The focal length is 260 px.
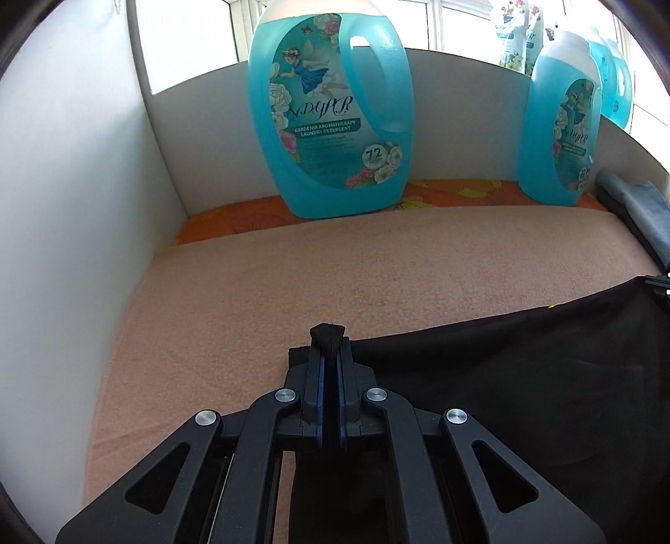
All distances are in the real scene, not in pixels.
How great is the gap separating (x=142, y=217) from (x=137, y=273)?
0.067 metres

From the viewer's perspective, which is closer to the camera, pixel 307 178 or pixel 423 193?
pixel 307 178

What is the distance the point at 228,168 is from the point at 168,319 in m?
0.207

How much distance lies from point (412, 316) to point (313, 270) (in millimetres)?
88

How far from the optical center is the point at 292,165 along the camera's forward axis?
0.762 feet

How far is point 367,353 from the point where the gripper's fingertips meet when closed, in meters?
0.027

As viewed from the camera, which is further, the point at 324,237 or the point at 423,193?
the point at 423,193

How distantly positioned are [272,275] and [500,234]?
0.747 ft

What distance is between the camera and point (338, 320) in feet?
0.581

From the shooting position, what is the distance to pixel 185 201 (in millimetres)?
324

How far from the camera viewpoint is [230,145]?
27.3 cm

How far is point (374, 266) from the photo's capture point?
0.209 meters

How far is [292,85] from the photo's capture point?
0.175 m

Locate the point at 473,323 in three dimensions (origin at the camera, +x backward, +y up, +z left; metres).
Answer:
(-0.148, -0.029, -0.093)

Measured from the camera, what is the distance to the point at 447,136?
0.273 metres

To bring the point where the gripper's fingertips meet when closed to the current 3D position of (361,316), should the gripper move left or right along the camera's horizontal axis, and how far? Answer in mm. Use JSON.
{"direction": "right", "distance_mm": 22}

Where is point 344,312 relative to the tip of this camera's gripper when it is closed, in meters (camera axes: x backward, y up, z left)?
(-0.050, 0.011, -0.010)

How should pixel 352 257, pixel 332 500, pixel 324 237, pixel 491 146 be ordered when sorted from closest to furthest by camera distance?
pixel 332 500
pixel 352 257
pixel 324 237
pixel 491 146

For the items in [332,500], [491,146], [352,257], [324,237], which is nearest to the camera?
[332,500]

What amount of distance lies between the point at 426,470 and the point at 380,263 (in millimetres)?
176

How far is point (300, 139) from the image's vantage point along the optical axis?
21.3 centimetres

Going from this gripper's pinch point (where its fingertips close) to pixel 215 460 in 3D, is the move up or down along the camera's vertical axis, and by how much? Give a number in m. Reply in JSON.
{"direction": "down", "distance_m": 0.017}

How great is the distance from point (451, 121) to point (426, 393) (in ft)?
1.019

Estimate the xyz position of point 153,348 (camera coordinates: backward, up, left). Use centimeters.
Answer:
(-17.1, -5.7, 14.6)

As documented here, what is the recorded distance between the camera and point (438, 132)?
27.0 cm

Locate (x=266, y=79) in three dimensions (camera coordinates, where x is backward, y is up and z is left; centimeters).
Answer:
(-17.2, 17.6, 5.7)
